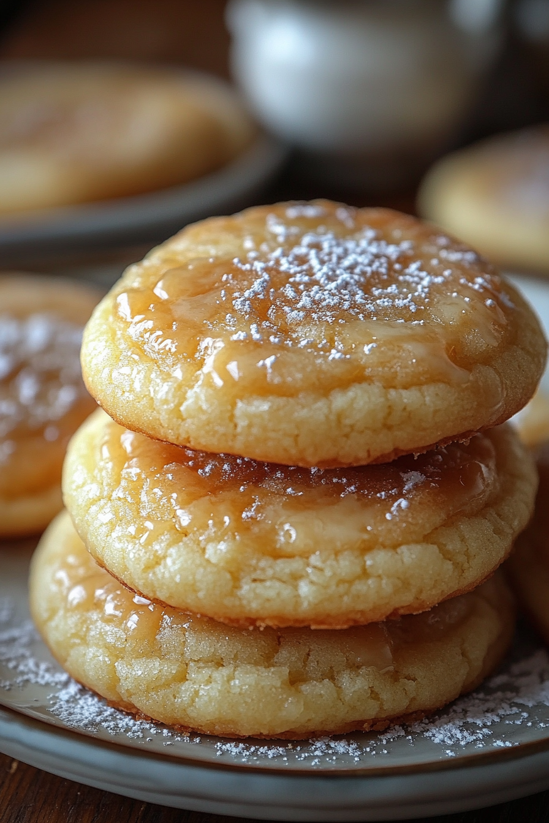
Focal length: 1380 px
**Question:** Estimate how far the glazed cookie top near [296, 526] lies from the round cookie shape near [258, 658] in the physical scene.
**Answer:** My estimate is 2.5 centimeters.

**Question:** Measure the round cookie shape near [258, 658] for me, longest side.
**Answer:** Looks like 7.6 centimeters.

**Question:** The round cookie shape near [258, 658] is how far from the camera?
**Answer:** Roughly 22.9 centimeters from the viewpoint.

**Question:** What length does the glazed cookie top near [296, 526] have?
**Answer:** Maybe 7.3 centimeters.

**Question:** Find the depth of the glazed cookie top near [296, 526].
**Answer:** Around 22.1 centimeters.

